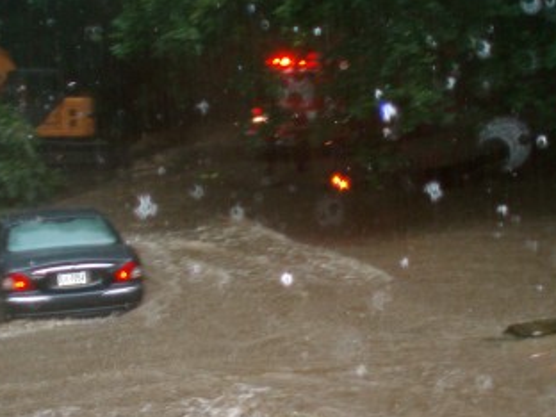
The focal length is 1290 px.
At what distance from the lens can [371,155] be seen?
21455mm

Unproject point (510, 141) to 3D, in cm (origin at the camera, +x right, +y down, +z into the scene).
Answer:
(446, -129, 2470)

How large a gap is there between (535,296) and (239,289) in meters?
3.79

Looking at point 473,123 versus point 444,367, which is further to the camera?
point 473,123

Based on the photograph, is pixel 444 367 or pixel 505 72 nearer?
pixel 444 367

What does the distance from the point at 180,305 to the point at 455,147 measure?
12.0m

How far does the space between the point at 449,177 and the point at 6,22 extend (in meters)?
15.2

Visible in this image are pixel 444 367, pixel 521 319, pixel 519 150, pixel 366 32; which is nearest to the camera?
pixel 444 367

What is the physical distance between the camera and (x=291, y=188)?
82.1 ft

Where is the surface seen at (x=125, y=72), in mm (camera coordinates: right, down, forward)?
(-4076, -3645, 35244)

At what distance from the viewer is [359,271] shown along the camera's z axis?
17.3m

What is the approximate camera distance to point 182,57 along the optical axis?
935 inches

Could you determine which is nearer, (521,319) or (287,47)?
(521,319)

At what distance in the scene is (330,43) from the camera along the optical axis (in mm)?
20797

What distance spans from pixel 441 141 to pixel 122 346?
14628 millimetres

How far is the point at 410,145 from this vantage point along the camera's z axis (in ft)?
85.9

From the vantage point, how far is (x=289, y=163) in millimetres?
26769

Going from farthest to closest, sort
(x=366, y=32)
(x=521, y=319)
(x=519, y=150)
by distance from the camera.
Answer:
(x=519, y=150) > (x=366, y=32) > (x=521, y=319)

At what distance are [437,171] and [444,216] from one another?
318cm

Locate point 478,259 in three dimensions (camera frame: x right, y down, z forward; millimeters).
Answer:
(2766, 698, 17705)

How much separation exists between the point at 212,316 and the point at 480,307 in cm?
307

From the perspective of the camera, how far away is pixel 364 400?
10.3m

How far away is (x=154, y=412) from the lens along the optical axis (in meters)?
10.3
